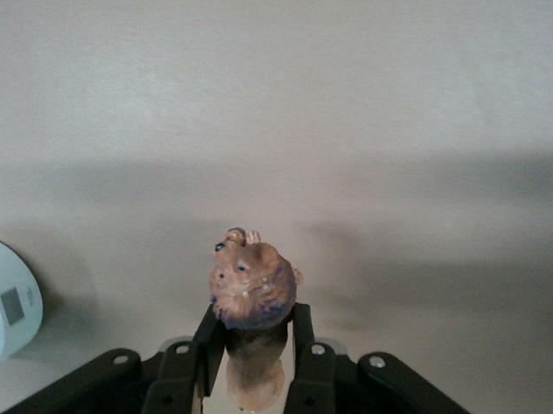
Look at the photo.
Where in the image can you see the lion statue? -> (x=252, y=289)
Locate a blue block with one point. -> Not in view.
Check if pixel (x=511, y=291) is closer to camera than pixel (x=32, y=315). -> Yes.
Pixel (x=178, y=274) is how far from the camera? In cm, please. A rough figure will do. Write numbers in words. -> Twenty-seven centimetres.
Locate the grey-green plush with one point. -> Not found.
